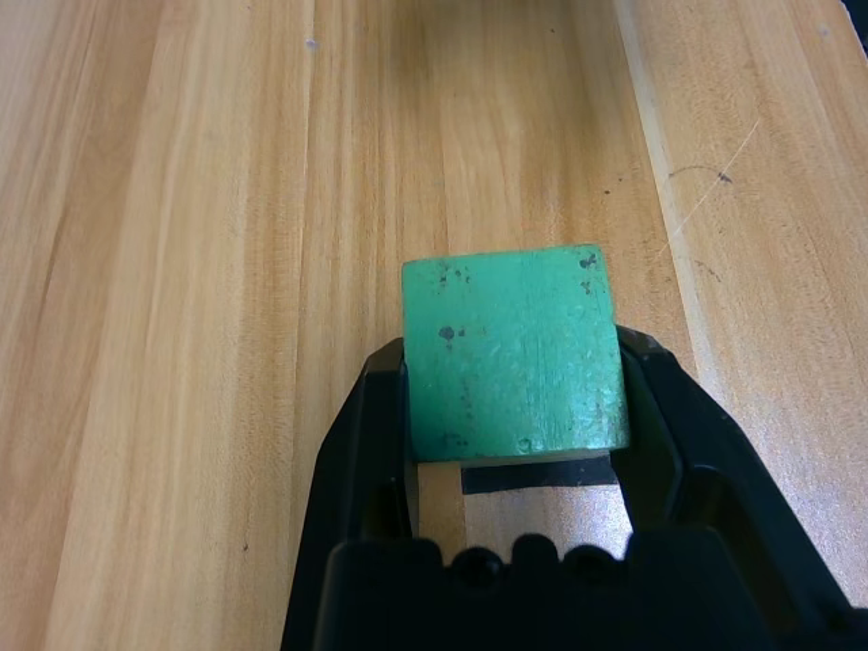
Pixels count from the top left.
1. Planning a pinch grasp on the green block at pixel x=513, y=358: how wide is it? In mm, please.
Roughly 40 mm.
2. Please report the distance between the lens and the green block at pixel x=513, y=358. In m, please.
Looks like 0.102 m.
